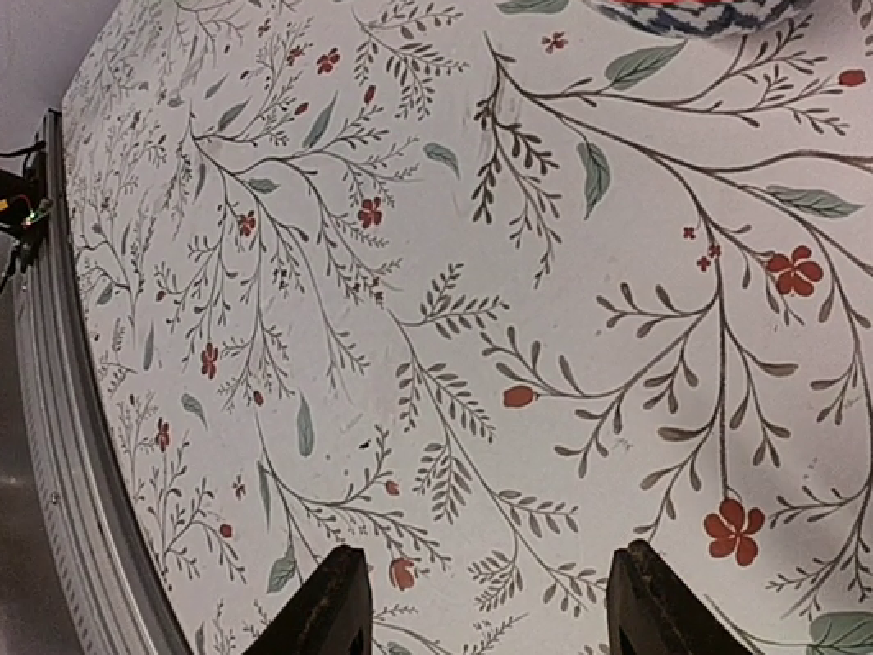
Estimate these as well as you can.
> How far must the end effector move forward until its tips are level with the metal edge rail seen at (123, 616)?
0.090 metres
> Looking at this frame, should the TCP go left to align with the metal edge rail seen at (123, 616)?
Yes
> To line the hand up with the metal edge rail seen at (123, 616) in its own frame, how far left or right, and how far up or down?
Left by 0.236 metres, down by 0.225 metres
